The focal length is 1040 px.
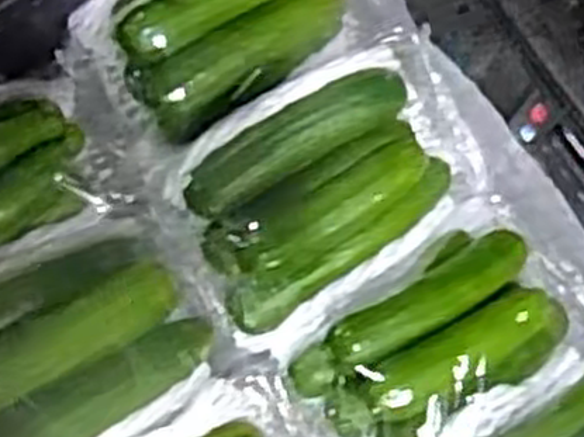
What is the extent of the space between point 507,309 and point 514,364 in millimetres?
30

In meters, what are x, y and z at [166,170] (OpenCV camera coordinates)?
(-0.073, -0.028, 0.601)

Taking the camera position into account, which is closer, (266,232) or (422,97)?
(266,232)

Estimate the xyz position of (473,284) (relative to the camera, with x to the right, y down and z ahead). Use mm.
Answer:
(97, 35, 560)

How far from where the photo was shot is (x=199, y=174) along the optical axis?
575 mm

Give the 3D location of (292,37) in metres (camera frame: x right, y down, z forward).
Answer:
(0.000, -0.103, 0.585)

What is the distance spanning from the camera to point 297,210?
561 mm

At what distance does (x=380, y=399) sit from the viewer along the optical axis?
541 millimetres

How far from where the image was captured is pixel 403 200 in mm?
576

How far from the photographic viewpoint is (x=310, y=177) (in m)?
0.58

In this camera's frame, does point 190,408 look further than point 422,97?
No

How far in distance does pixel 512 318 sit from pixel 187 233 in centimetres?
19.4

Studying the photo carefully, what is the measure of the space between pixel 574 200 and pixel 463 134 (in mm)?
87

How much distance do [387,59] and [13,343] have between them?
0.851 feet

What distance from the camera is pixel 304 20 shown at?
0.59 metres

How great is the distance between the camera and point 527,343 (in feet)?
1.86

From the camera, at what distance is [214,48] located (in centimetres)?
57.2

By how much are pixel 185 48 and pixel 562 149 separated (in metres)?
0.21

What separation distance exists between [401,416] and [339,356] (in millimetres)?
44

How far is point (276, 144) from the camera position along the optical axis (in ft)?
1.86
